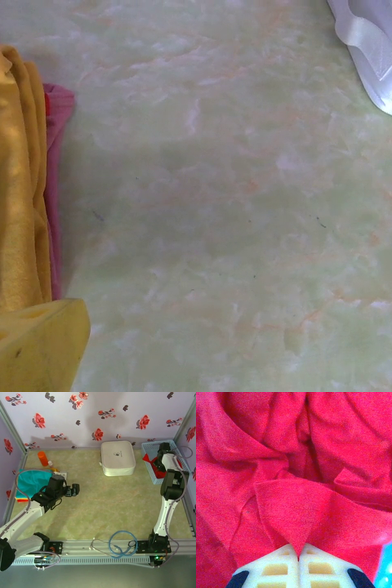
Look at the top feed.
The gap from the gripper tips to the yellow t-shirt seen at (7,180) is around 7 inches.
